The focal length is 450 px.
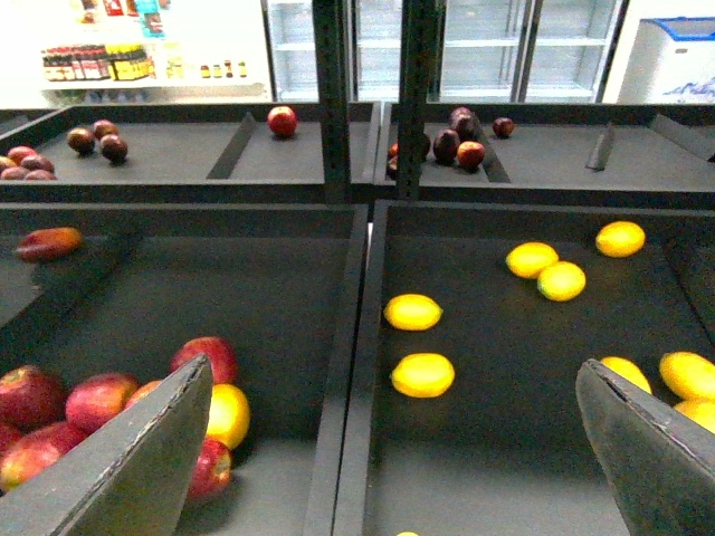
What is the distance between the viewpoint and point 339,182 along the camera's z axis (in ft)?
3.06

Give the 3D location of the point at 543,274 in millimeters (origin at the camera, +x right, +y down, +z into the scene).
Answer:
(319, 2, 764)

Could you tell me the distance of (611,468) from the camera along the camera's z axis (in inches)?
3.61

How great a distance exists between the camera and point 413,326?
27.15 inches

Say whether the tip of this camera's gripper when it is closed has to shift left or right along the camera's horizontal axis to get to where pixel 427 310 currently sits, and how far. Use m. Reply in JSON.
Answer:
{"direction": "right", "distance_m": 0.099}

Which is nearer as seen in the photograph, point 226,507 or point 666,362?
point 226,507

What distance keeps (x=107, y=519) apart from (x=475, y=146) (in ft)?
4.16

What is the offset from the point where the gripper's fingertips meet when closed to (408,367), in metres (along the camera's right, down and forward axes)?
(0.059, 0.103, 0.491)

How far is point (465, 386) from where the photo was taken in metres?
0.60

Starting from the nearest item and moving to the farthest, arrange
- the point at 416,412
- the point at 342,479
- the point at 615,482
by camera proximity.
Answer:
the point at 615,482, the point at 342,479, the point at 416,412

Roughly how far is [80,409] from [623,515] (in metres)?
0.59

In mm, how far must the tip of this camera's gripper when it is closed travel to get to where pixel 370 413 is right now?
417

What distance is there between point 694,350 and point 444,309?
0.37 metres

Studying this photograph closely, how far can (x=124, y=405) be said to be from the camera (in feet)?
1.80

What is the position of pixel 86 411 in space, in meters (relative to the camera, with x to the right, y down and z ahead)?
(-0.324, 0.165, 0.526)

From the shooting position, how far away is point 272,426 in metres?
0.55

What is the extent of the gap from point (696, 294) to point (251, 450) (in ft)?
2.49

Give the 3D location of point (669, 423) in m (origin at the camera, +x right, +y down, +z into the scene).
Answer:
(0.054, 0.026, 0.076)

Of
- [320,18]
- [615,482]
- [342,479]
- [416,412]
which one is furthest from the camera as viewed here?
[320,18]

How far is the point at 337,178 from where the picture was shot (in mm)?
929

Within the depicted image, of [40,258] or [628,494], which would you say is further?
[40,258]

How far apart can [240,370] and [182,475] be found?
0.57m

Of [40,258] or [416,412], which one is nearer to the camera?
[416,412]

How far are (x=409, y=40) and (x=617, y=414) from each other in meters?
0.80

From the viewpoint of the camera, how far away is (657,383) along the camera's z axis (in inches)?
23.72

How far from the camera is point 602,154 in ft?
4.02

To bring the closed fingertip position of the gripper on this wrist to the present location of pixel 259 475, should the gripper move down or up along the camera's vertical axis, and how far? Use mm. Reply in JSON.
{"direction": "down", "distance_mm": 203}
